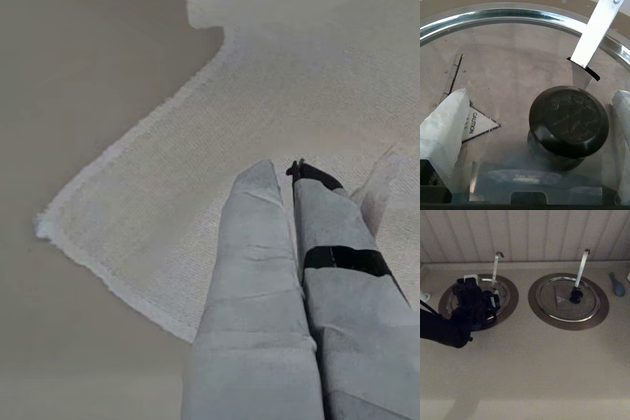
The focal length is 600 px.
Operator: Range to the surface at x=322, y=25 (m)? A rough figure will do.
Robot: 0.18 meters
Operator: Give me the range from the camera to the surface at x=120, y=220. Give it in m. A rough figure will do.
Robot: 0.20 meters
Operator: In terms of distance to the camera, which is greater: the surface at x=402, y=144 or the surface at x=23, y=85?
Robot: The surface at x=23, y=85
